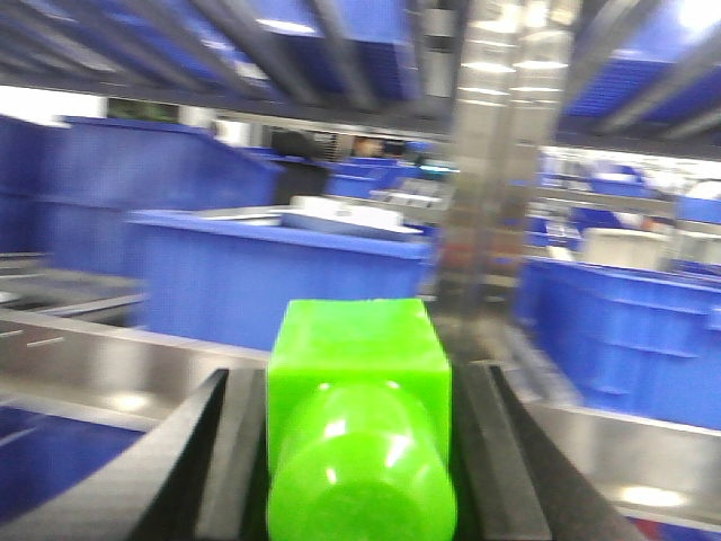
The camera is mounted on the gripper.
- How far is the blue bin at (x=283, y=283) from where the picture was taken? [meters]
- About 0.651 m
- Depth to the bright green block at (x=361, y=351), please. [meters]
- About 0.098 m
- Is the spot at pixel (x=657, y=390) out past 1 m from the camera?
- No
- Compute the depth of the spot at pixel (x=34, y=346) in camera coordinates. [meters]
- About 0.705 m
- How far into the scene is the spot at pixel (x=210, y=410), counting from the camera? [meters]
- About 0.100 m
